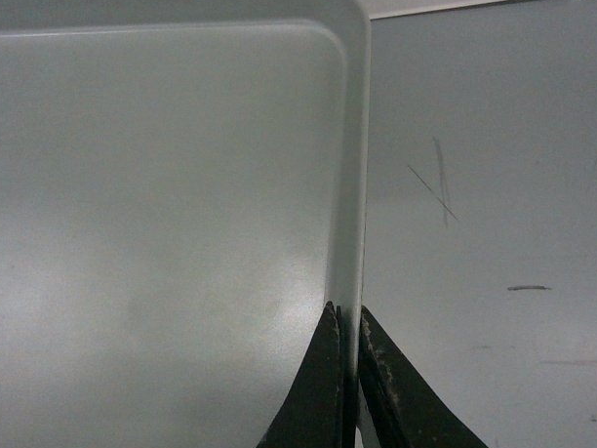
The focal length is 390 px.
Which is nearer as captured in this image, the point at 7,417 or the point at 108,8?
the point at 7,417

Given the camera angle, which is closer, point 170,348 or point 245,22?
point 170,348

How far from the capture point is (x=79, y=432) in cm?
10.1

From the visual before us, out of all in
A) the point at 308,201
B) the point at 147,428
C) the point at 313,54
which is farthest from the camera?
the point at 313,54

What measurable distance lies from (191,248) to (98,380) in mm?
43

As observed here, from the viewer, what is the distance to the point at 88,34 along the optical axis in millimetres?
169

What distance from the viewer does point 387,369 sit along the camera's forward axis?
75 mm

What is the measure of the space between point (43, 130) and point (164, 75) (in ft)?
0.164

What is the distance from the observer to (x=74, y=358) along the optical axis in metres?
0.109

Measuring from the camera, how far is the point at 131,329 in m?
0.111

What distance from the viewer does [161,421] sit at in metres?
0.100

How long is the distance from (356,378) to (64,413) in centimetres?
7.8

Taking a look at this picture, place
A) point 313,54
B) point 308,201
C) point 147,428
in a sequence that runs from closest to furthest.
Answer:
point 147,428 < point 308,201 < point 313,54

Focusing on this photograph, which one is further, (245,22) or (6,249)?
(245,22)

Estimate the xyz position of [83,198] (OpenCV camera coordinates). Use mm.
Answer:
(-72, -8, 132)

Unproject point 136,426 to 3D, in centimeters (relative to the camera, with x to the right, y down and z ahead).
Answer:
(-4.2, 5.2, 10.0)

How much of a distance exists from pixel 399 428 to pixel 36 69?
18.9cm

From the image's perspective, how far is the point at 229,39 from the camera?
157 mm

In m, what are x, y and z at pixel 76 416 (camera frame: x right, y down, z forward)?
(-0.058, 0.051, 0.103)

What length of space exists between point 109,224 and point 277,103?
70 mm

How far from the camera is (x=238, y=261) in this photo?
11.6 centimetres

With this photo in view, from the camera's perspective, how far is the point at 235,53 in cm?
15.4

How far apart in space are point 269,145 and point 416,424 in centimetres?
9.6
